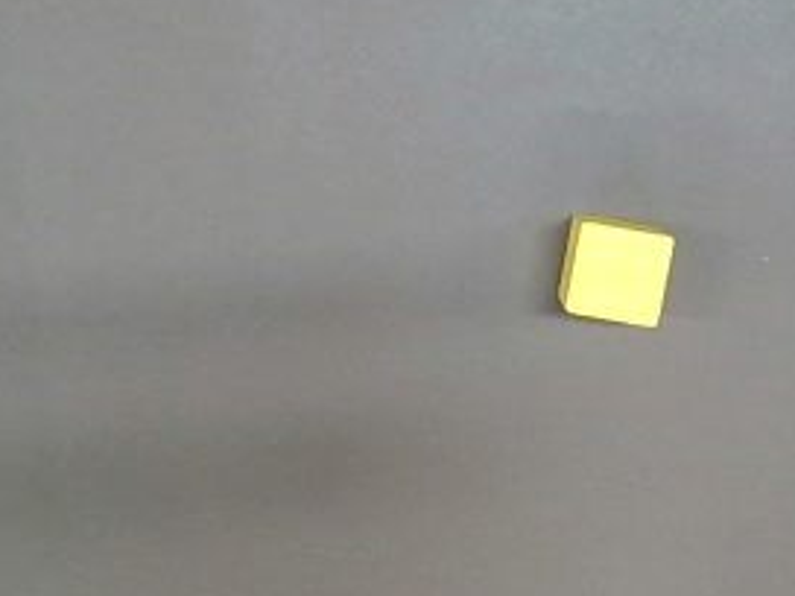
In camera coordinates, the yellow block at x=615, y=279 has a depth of 600 mm.
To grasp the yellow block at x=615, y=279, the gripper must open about 56 mm.
